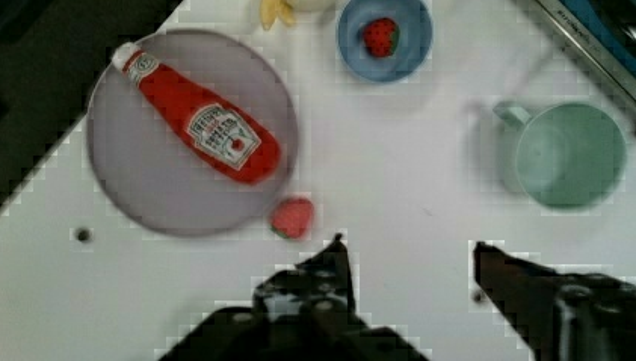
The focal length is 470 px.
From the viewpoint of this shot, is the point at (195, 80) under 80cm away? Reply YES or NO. YES
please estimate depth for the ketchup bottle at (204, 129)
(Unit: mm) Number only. 507
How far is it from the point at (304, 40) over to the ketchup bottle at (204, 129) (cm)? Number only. 18
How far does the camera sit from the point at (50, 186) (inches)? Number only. 23
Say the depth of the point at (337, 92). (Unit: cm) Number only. 58
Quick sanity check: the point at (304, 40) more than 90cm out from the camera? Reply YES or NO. NO
